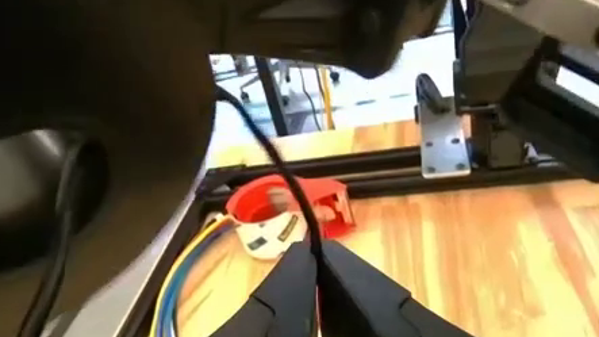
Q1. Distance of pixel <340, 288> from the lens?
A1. 7.6 cm.

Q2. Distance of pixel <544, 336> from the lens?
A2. 34.1 cm.

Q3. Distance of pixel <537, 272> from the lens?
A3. 39.0 cm.

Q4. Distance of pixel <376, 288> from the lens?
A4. 7.5 cm.

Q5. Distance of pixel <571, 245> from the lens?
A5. 40.7 cm.

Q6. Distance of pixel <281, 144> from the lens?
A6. 69.8 cm.

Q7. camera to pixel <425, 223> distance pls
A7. 47.4 cm.

